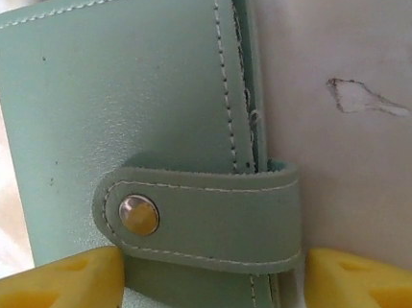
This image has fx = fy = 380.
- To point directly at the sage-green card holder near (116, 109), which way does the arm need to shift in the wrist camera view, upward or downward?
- Up
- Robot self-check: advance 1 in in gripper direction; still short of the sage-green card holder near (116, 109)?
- Nope
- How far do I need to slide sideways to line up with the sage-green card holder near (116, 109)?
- Left 0.9 in
